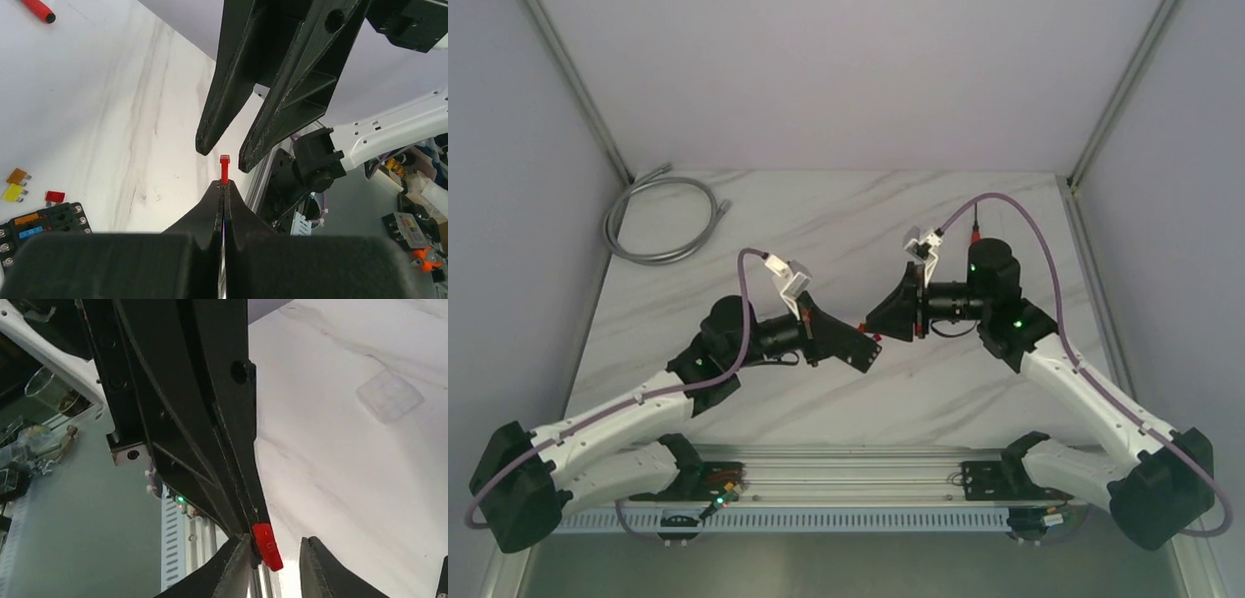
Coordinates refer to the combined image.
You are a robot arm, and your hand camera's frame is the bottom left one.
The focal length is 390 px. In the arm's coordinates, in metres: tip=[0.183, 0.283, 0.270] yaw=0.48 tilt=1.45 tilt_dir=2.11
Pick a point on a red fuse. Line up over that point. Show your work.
Red fuse: pixel (266, 546)
Spot straight below the gripper: (270, 545)
Offset right in the image ~ -0.002 m
Offset up in the image ~ 0.001 m
Image right, in the arm's axes = (cos(yaw), sin(yaw)) = (cos(0.48), sin(0.48)) = (0.887, 0.462)
Image up, in the arm's axes = (-sin(yaw), cos(yaw)) = (-0.462, 0.887)
Move = offset right * image right + offset up * image up = -0.002 * (0.887, 0.462) + 0.001 * (-0.462, 0.887) = (-0.002, 0.000) m
New position = tip + move = (0.183, 0.283) + (-0.002, 0.000) = (0.181, 0.283) m
Distance to move = sqrt((-0.002)**2 + 0.000**2) = 0.002 m
Lined up before the move (within 0.02 m)? 0.002 < 0.02, so yes
